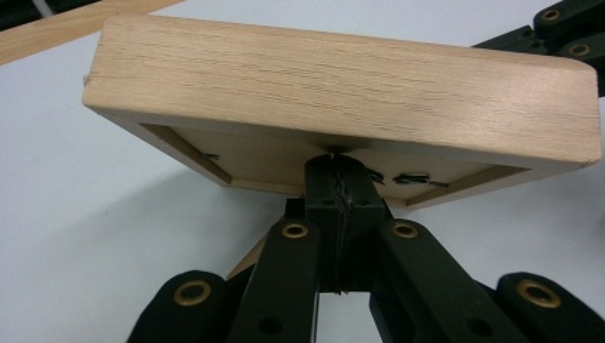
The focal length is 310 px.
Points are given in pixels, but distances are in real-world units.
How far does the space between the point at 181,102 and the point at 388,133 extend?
0.153 ft

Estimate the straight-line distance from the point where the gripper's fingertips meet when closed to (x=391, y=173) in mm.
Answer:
24

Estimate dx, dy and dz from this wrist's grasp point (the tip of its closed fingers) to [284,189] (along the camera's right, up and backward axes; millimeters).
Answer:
(-20, -4, -72)

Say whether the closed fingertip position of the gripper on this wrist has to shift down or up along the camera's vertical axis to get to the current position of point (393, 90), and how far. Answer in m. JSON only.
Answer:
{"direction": "up", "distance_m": 0.025}

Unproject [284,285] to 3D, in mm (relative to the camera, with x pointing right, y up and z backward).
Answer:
(-3, -20, -55)

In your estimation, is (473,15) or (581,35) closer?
(581,35)

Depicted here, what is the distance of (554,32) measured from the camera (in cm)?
11.9

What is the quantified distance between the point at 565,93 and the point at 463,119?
0.135 feet

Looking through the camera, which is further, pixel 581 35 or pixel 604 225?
pixel 604 225

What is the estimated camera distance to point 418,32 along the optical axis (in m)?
0.295

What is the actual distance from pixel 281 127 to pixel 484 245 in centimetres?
16.1

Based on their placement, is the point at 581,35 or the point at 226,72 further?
the point at 581,35

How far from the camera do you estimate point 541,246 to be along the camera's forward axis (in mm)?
176

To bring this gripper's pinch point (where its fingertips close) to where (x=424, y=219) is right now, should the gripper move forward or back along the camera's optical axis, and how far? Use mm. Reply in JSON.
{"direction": "forward", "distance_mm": 70}

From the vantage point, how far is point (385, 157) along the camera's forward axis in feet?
0.309

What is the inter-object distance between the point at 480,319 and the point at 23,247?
8.38 inches

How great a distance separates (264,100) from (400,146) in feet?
0.106

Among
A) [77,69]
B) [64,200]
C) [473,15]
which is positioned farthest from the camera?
[473,15]

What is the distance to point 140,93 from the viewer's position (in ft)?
0.231

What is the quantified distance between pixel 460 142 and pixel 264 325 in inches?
2.10

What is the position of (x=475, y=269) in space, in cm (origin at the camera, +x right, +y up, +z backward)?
(9.5, -5.4, -16.7)

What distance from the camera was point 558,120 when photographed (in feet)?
0.269

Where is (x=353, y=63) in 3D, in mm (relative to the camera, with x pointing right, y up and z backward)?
(12, 24, -70)

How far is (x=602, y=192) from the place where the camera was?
0.652 ft

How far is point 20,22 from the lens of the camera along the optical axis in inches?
49.95

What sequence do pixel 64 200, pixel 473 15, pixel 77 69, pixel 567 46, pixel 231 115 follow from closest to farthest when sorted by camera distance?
pixel 231 115 < pixel 567 46 < pixel 64 200 < pixel 77 69 < pixel 473 15

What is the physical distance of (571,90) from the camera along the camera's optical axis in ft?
0.274
